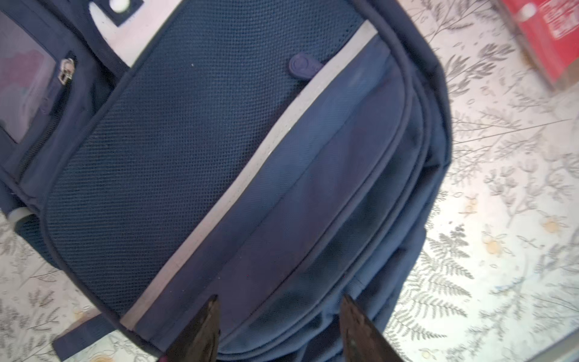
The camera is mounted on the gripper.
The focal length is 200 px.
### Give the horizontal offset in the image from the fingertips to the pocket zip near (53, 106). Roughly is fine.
left 180mm

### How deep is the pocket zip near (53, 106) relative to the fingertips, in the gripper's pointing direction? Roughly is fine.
around 114mm

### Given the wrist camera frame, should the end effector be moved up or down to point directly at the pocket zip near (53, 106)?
up

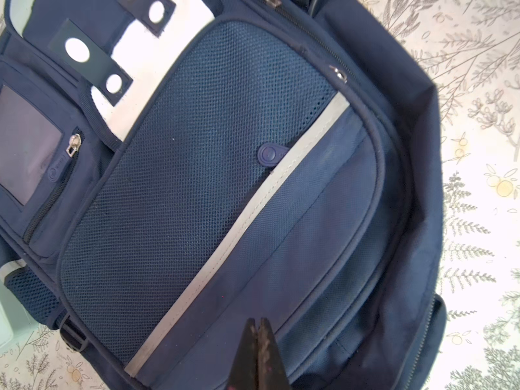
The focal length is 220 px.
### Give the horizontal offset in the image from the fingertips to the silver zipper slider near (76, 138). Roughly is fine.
left 151mm

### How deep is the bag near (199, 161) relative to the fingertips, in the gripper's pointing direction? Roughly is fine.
around 69mm

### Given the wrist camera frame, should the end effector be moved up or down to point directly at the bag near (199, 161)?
up

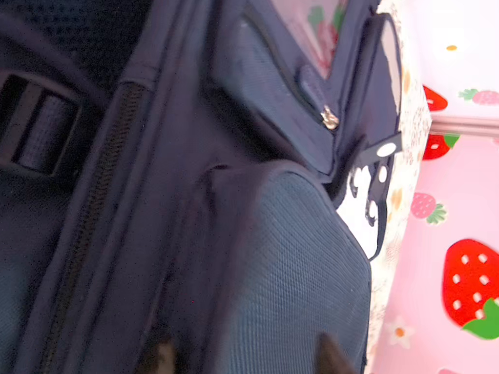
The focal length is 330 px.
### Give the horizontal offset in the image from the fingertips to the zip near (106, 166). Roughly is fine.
left 49mm

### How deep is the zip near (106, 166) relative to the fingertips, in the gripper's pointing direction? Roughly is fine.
around 43mm

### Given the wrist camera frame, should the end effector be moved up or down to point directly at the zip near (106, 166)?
up

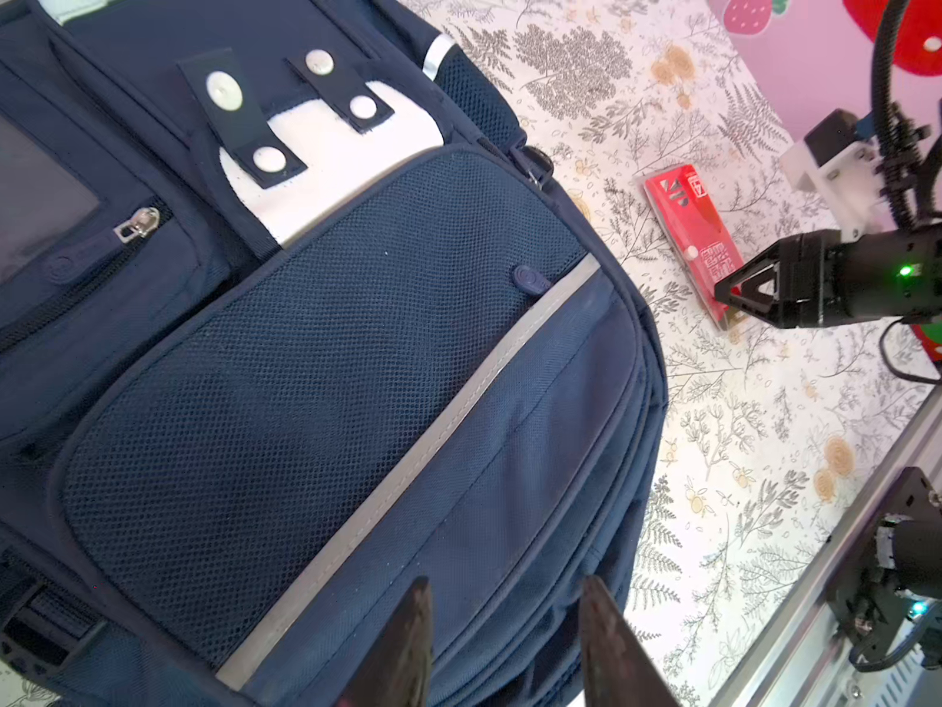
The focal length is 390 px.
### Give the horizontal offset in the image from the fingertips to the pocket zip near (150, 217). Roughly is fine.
left 160mm

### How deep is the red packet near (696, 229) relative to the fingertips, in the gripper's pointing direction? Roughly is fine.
around 352mm

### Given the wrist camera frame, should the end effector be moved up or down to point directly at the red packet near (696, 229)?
up

